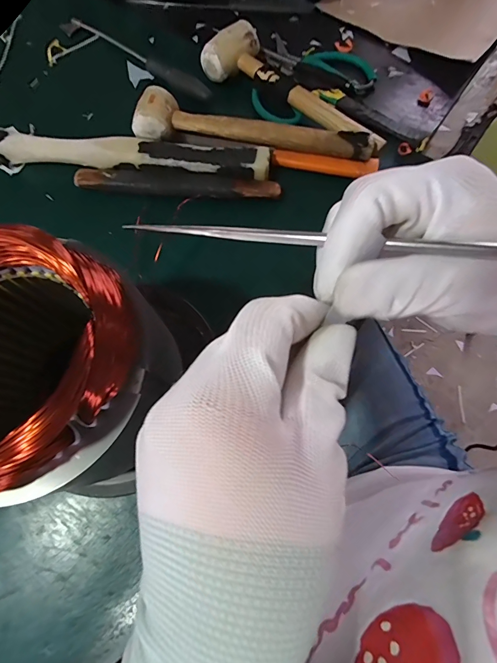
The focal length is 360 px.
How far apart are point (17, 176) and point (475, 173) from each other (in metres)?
0.48

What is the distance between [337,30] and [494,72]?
8.80 inches

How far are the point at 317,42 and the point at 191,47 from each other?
0.18 meters

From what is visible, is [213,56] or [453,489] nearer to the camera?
[453,489]

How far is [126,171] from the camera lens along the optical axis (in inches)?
15.89

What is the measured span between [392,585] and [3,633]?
0.31m

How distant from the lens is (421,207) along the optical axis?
0.492ft

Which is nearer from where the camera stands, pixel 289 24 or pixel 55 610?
pixel 55 610

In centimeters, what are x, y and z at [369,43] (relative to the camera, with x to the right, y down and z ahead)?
(17.3, -41.2, 51.3)

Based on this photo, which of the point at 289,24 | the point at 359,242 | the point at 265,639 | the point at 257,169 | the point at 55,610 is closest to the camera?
the point at 265,639

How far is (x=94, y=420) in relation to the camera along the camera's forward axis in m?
0.20

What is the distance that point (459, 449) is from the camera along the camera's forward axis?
19.85 inches

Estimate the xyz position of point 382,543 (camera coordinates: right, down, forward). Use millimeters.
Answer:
(104, 164, 277)

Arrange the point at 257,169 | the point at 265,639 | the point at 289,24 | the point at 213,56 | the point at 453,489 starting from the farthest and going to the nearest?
the point at 289,24, the point at 213,56, the point at 257,169, the point at 453,489, the point at 265,639

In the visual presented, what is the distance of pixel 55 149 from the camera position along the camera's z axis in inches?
16.35

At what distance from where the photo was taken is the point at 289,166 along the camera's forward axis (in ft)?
1.35

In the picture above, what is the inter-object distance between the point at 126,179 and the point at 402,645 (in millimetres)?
450

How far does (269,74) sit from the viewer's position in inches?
17.28

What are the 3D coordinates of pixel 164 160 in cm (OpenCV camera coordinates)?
(-9.2, -18.9, 39.5)

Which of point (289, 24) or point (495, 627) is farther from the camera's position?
point (289, 24)

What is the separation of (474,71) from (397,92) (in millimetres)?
103

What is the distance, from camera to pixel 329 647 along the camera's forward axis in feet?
0.74

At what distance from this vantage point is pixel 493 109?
0.46 m
